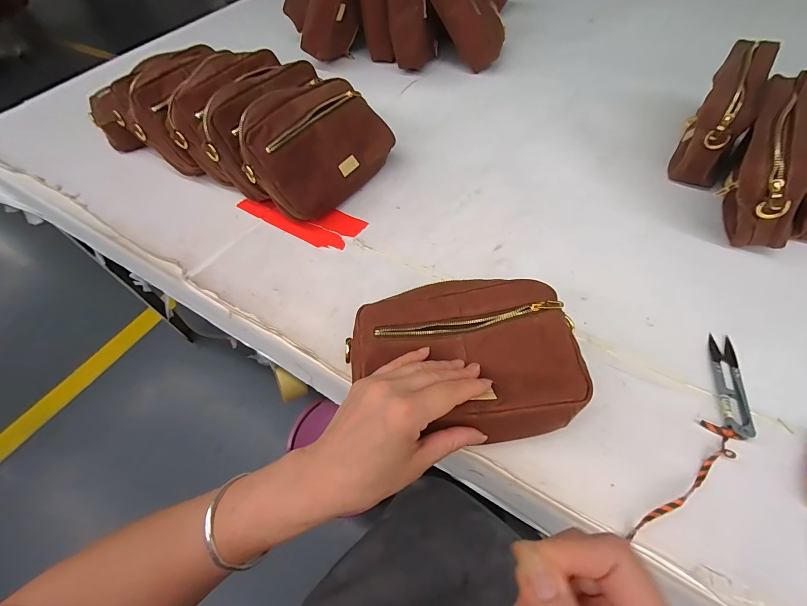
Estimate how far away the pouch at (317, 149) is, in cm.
47.2
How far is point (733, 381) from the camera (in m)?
0.320
